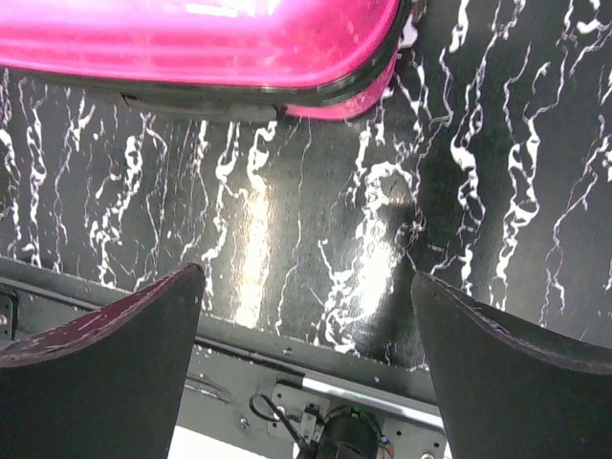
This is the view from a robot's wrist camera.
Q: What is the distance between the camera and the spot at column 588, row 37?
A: 333 millimeters
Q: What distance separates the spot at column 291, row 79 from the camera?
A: 254 millimeters
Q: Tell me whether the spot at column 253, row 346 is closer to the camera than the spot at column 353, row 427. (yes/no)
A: No
